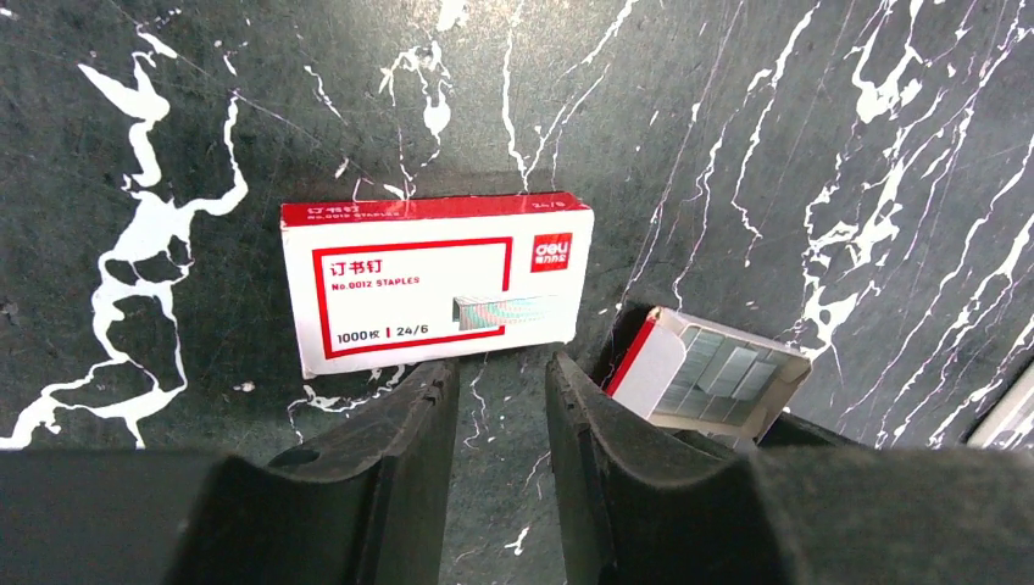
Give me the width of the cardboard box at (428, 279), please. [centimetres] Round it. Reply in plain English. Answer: The real-world width of the cardboard box at (428, 279) is close to 4 centimetres.
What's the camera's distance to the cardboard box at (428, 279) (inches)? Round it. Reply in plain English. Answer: The range from the camera to the cardboard box at (428, 279) is 5 inches.
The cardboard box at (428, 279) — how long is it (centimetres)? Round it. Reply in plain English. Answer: The true length of the cardboard box at (428, 279), not its pixel size, is 7 centimetres.
